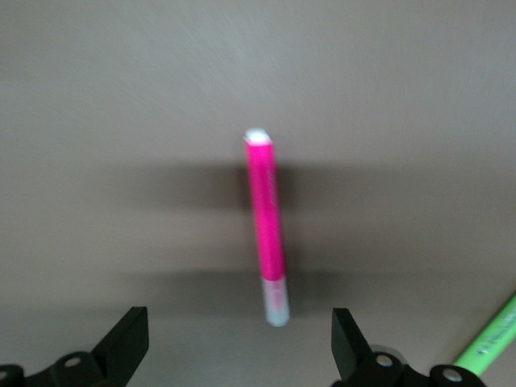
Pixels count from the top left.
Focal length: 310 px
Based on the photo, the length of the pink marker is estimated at 6 inches.
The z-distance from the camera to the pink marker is 7 inches.
